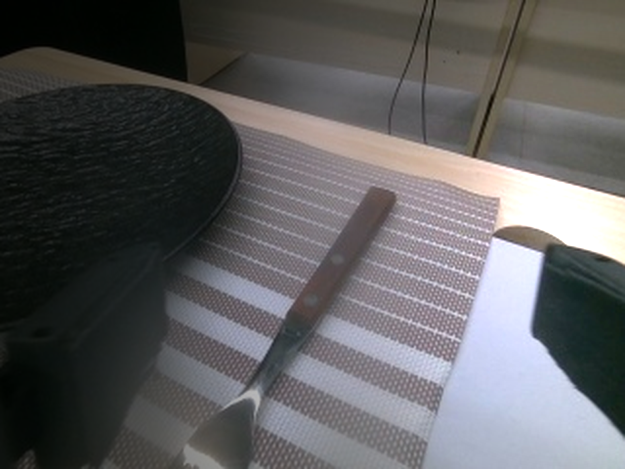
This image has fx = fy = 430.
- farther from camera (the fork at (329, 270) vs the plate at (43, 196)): The plate
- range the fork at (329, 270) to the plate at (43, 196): 167 mm
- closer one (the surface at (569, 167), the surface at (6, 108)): The surface at (6, 108)
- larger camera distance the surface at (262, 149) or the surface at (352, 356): The surface at (262, 149)
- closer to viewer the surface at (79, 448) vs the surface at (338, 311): The surface at (79, 448)
